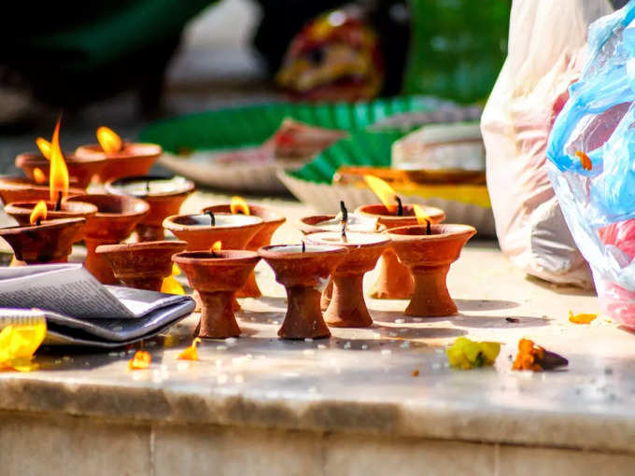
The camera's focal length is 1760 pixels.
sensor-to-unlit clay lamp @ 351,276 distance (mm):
1029
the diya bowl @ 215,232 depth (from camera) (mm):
1055
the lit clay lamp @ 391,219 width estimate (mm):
57
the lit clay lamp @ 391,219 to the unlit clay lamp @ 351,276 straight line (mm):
75
